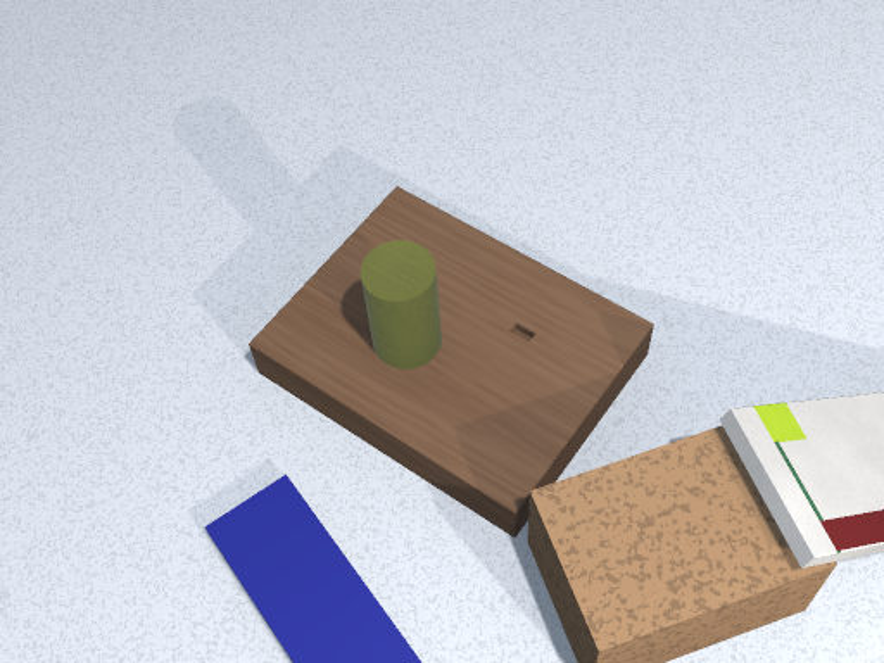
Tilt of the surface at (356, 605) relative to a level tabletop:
0 degrees
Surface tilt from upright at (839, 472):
65 degrees
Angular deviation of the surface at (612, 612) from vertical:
90 degrees
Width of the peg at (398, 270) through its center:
25 mm
